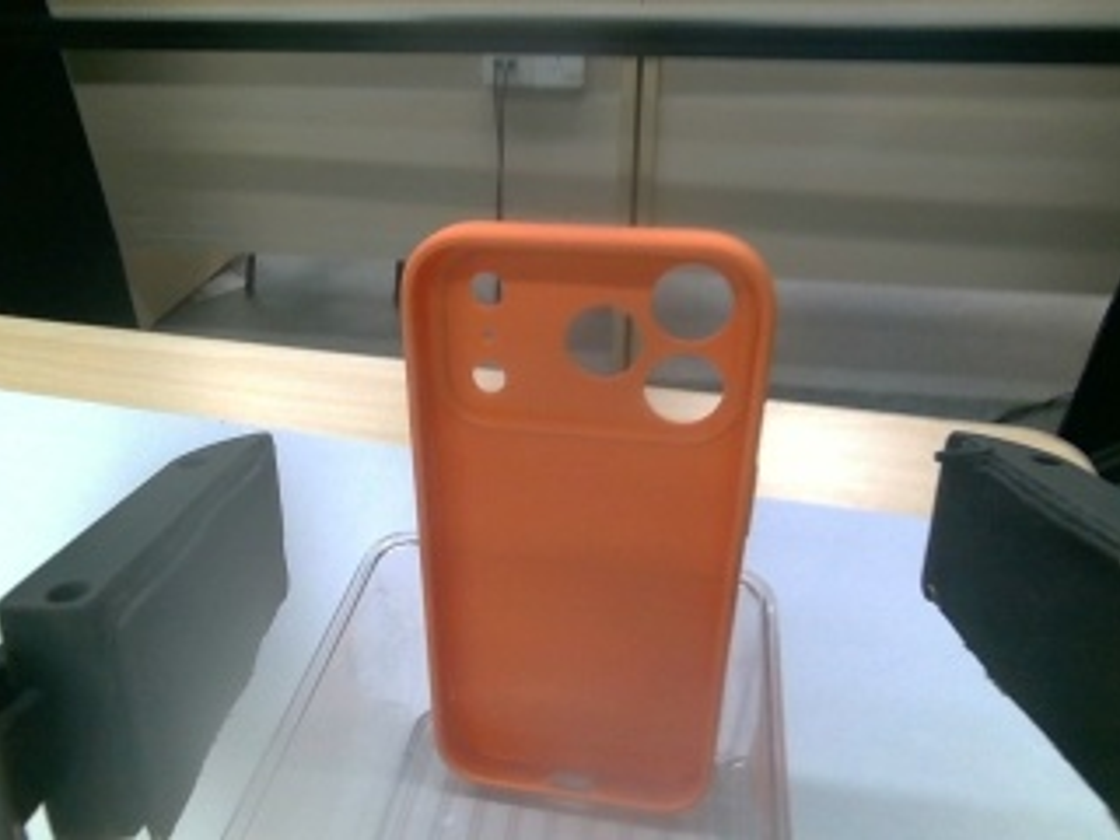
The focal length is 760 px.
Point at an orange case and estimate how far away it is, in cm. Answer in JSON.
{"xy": [582, 495], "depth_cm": 17.4}
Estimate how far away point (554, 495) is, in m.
0.176
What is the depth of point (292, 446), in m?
0.346
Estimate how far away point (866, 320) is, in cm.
170.7
